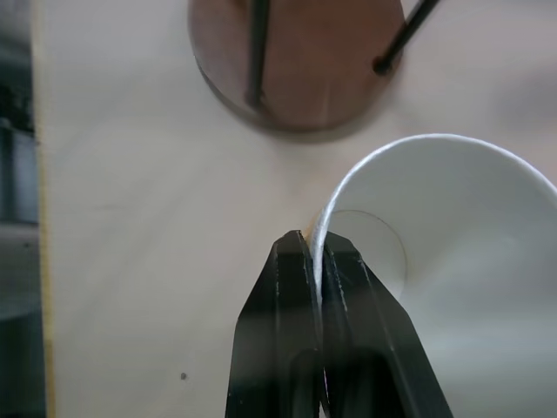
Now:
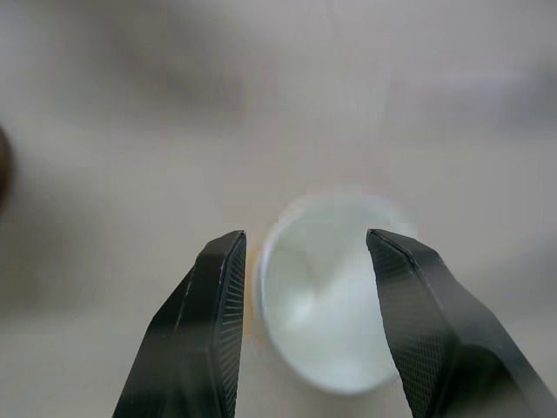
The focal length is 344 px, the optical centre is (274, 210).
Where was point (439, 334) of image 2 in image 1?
on the gripper
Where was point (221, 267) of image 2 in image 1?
on the gripper
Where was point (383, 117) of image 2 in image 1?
out of view
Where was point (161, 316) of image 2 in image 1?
on the gripper
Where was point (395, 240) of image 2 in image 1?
on the gripper
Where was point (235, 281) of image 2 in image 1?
on the gripper
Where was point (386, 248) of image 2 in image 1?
on the gripper
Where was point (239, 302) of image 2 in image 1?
on the gripper
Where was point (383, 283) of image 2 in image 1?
on the gripper
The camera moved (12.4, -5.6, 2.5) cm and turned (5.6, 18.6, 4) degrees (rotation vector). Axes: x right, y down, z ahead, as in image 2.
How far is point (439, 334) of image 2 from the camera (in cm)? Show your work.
Match in image 1: it moves with the camera, so can't triangulate
Depth by eye ~ 6.1 cm
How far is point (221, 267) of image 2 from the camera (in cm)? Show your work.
Match in image 1: it moves with the camera, so can't triangulate
Depth by eye ~ 7.3 cm
